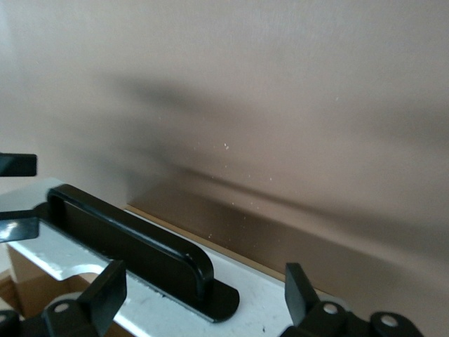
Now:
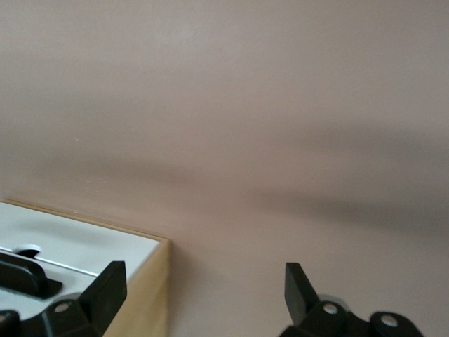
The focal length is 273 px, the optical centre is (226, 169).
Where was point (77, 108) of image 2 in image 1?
[236, 104]
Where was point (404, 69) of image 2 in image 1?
out of view
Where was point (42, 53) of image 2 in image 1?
[196, 22]
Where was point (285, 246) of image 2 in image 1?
out of view
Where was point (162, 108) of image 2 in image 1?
[392, 111]
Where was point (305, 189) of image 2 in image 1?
out of view
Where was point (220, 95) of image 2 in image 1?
out of view
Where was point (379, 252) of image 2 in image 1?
out of view
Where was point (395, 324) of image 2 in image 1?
on the gripper
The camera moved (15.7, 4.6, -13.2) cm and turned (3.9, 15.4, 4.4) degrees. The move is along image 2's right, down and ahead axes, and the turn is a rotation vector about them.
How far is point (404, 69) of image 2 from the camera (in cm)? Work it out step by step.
In image 1: out of view, so can't triangulate
Depth: about 30.0 cm
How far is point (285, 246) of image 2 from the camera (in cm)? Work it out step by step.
In image 1: out of view, so can't triangulate
Depth: about 40.4 cm
